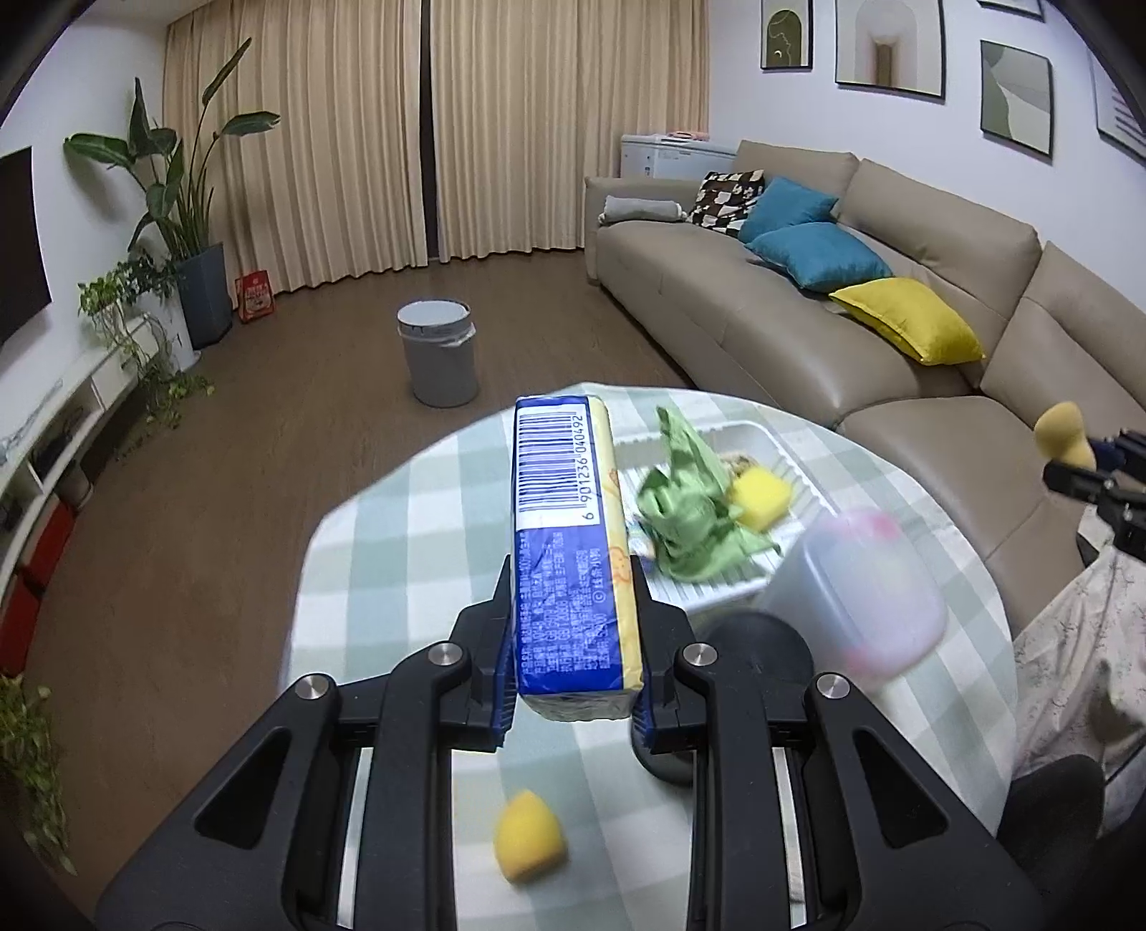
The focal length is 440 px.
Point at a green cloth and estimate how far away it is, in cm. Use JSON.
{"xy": [686, 512], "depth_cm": 31.6}
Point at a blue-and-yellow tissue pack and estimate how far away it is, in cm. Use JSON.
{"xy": [574, 602], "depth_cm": 8.1}
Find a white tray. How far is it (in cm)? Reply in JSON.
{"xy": [745, 437], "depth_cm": 45.7}
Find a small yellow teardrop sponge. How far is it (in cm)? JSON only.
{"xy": [766, 495], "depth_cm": 37.8}
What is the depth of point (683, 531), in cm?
31.5
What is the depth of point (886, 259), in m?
1.079
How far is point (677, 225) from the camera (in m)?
1.740
